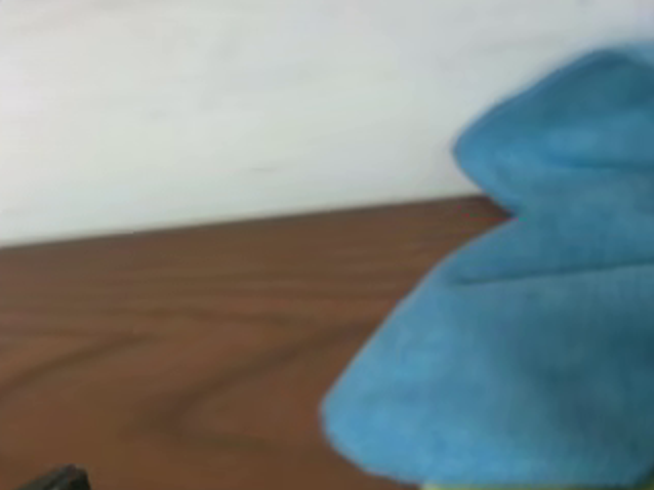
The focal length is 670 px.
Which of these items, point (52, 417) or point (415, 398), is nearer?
point (415, 398)

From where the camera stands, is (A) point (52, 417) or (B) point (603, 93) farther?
(A) point (52, 417)

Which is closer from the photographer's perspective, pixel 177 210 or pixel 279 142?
pixel 279 142

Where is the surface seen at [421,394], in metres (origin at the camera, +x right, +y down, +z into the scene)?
(0.033, 0.051, 0.224)

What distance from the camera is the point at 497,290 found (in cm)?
22.2

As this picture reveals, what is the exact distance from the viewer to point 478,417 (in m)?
0.214

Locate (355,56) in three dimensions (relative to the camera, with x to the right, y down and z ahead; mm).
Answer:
(13, -77, 275)

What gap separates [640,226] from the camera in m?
0.233

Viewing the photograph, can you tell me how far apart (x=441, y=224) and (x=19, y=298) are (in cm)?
23.0

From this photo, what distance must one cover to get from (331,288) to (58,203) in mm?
173

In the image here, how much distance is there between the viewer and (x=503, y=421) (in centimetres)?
21.0

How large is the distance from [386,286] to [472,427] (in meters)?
0.094

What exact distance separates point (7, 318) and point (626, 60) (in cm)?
32.5

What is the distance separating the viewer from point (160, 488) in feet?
0.909

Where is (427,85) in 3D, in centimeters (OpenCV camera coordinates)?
(4.3, -6.7, 27.9)

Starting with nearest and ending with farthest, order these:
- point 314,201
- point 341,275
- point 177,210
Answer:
1. point 341,275
2. point 314,201
3. point 177,210

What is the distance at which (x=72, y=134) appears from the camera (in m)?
0.340

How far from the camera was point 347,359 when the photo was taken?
28.1 centimetres

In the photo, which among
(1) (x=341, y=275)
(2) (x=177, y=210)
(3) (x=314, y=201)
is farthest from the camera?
(2) (x=177, y=210)

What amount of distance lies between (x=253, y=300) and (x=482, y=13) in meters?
0.161

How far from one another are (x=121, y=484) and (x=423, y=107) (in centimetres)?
20.5

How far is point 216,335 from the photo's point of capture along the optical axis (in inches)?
12.29

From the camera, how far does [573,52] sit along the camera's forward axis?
254 millimetres
